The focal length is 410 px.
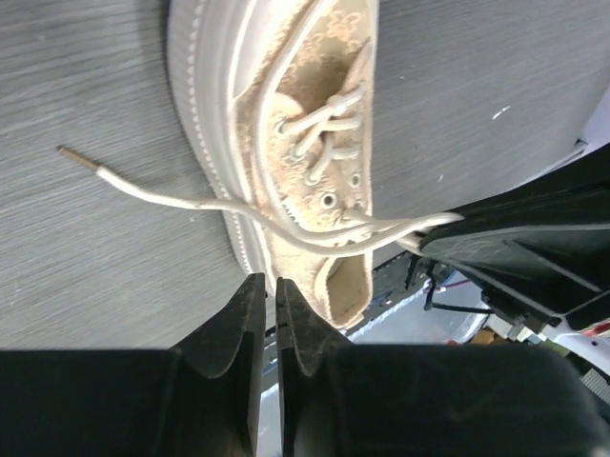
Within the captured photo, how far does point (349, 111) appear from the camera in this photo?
208 millimetres

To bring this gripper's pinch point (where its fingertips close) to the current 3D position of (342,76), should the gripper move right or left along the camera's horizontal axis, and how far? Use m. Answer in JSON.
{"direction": "right", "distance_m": 0.032}

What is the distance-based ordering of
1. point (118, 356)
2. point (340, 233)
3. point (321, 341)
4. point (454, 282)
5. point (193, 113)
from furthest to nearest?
point (454, 282) > point (340, 233) > point (193, 113) > point (321, 341) > point (118, 356)

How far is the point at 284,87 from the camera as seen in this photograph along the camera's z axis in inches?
7.72

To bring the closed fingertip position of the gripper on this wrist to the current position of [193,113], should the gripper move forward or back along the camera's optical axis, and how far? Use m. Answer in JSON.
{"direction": "forward", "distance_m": 0.041}

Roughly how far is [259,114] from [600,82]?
58.6cm

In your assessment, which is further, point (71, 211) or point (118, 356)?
point (71, 211)

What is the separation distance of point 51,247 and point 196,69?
0.397 feet

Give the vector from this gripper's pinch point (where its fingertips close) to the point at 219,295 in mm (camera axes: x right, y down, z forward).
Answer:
(-54, 34, 173)

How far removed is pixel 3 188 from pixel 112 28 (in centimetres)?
8.6

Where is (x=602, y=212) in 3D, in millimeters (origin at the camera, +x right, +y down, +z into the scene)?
(116, -6, 168)

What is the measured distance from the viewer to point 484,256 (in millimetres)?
196

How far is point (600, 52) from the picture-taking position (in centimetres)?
51.0

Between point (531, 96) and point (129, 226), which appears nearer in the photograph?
point (129, 226)

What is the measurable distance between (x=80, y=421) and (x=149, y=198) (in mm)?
204

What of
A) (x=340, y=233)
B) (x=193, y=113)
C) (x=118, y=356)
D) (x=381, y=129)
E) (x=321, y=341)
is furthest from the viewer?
(x=381, y=129)

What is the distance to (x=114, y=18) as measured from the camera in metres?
0.163

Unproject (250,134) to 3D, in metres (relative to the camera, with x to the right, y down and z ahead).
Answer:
(-0.025, -0.042, 0.185)

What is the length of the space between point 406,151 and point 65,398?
0.362 meters

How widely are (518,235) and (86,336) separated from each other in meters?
0.255

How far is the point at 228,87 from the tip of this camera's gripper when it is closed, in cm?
8.1

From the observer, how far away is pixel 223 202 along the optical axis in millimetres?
218

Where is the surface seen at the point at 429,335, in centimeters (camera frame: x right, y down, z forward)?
(24.0, 20.9, 81.8)

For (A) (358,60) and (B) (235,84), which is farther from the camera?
(A) (358,60)

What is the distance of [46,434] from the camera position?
29 mm

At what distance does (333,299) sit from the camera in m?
0.295

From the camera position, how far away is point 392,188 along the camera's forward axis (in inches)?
15.40
